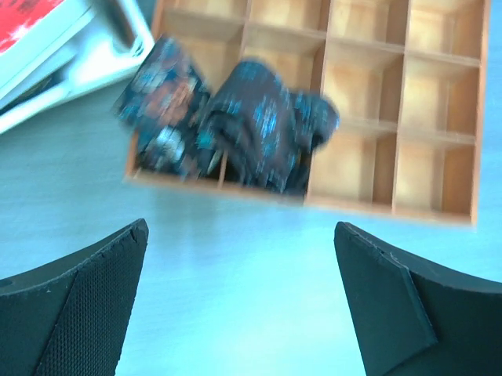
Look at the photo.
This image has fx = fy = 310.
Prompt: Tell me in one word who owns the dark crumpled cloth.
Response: Unknown

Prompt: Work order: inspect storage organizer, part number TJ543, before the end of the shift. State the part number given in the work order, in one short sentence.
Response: The part number is TJ543.

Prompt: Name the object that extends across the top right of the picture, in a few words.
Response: A wooden tray with compartments

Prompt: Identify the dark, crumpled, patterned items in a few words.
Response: Bunched-up pieces of fabric

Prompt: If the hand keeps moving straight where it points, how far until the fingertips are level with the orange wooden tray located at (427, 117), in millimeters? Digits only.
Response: 211

